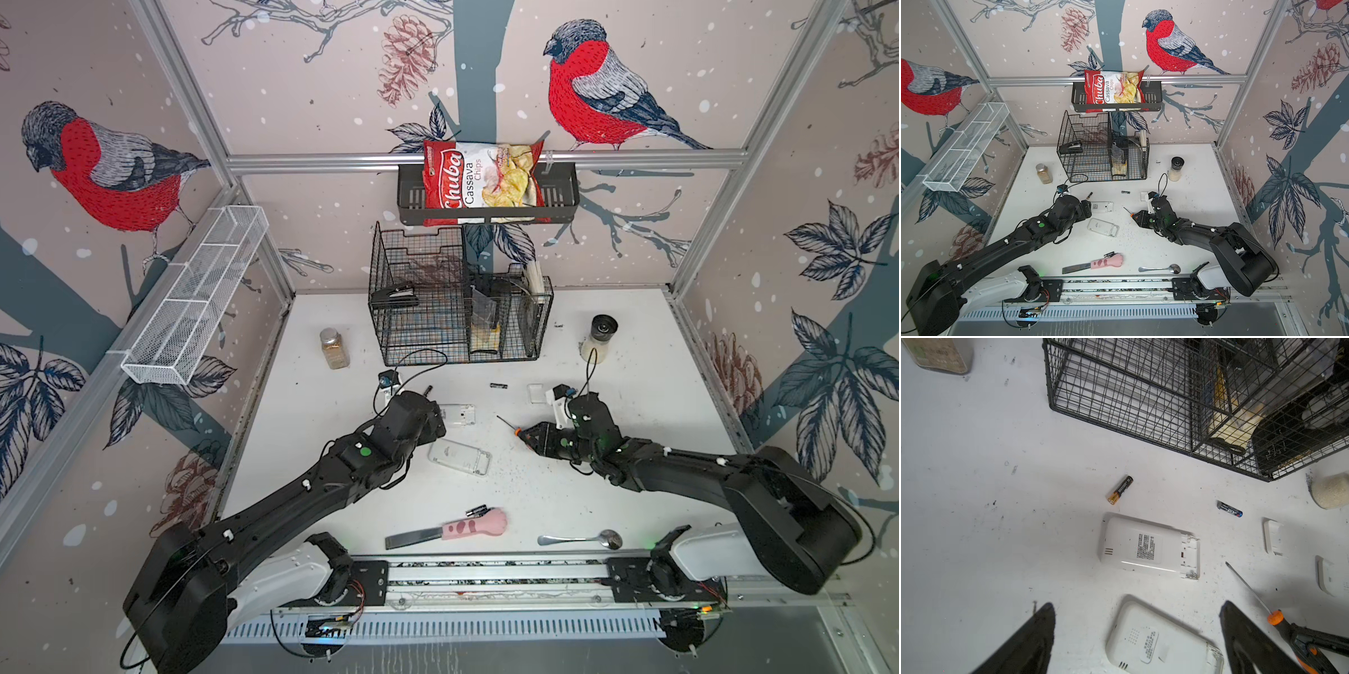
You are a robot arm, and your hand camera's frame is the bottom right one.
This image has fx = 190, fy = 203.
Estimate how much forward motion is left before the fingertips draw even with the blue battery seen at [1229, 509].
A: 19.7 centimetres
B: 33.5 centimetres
A: 19.7 centimetres
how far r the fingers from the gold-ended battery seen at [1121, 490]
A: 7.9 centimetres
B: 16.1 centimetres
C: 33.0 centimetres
B: 16.1 centimetres
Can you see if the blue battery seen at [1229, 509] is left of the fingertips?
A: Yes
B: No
B: No
